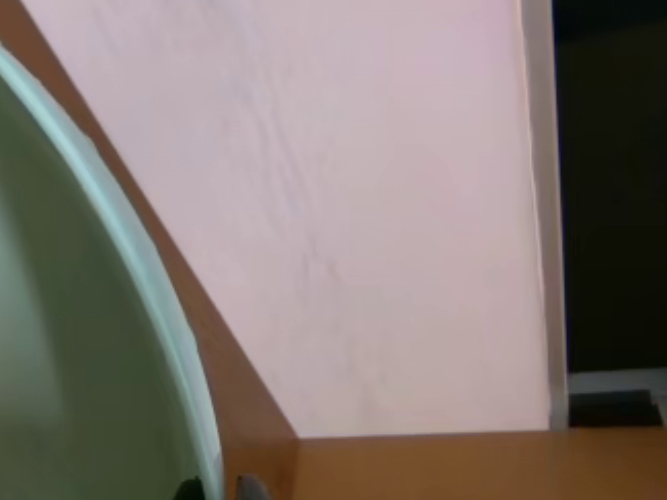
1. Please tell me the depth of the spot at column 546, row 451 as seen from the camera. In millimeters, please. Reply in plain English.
In camera coordinates, the spot at column 546, row 451 has a depth of 907 millimeters.
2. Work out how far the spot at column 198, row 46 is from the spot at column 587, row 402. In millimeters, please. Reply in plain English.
The Euclidean distance from the spot at column 198, row 46 to the spot at column 587, row 402 measures 704 millimeters.
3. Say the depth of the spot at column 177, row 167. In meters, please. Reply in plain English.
The distance from the camera to the spot at column 177, row 167 is 0.61 meters.
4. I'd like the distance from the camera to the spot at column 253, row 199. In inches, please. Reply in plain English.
The spot at column 253, row 199 is at a depth of 25 inches.
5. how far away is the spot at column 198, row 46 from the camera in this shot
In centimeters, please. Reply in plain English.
The spot at column 198, row 46 lies at roughly 51 centimeters from the camera.
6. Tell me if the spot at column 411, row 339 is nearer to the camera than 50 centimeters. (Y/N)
N
